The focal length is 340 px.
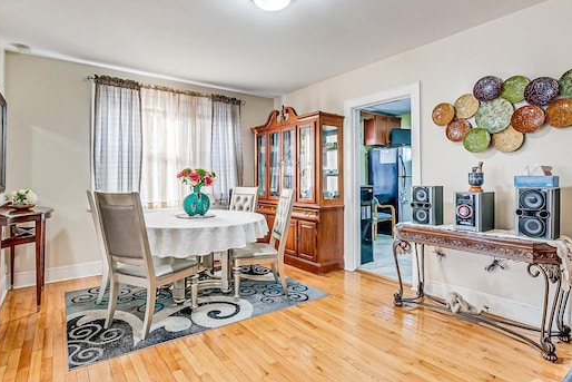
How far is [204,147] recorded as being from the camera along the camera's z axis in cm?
473

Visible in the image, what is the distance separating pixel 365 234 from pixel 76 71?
13.3ft

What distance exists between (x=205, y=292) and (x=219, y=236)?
94cm

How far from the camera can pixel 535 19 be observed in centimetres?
251

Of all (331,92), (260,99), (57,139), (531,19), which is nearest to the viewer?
(531,19)

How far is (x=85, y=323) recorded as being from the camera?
273 centimetres

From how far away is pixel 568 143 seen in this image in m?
2.41

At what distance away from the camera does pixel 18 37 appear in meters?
3.13

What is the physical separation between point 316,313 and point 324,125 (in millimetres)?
2206

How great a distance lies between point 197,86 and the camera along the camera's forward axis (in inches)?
186

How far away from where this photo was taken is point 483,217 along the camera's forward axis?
8.49 ft

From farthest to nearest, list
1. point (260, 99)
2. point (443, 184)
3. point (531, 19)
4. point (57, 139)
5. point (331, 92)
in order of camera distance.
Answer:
point (260, 99) > point (331, 92) > point (57, 139) > point (443, 184) > point (531, 19)

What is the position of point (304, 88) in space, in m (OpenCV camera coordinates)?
(0.27, -1.53, 4.93)

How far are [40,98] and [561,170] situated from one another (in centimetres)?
497

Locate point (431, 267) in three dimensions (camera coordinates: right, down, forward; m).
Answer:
(1.42, 0.75, 3.32)

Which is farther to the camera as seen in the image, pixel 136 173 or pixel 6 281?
pixel 136 173

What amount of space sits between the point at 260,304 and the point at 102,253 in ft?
4.75

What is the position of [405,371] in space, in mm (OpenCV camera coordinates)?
(719, 1080, 2064)

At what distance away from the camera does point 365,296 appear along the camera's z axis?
10.8ft

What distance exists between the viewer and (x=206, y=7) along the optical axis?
2520 millimetres

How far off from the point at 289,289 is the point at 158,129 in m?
2.63

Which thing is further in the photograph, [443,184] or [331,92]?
[331,92]

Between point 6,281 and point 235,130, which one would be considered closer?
point 6,281
